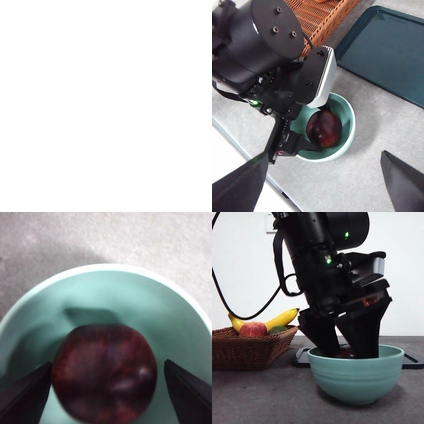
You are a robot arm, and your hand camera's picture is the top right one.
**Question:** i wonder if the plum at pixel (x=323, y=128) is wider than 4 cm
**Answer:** yes

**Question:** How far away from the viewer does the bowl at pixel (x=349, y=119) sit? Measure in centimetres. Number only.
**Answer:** 32.8

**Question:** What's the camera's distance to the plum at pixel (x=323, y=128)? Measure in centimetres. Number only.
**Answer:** 31.2

